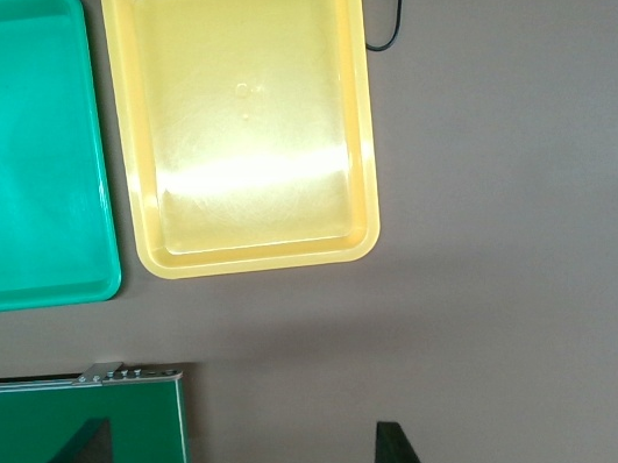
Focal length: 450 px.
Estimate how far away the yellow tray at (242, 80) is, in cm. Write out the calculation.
Actual size ≈ 26.3 cm
Opposite edges: (121, 134), (369, 114)
Size in pixels = √((369 − 121)² + (134 − 114)²) = 249 px
Depth = focal length × actual size ÷ size in pixels = 450 × 26.3 ÷ 249 = 47.5 cm
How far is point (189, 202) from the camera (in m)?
0.510
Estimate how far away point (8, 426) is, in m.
0.473
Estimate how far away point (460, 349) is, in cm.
52.7
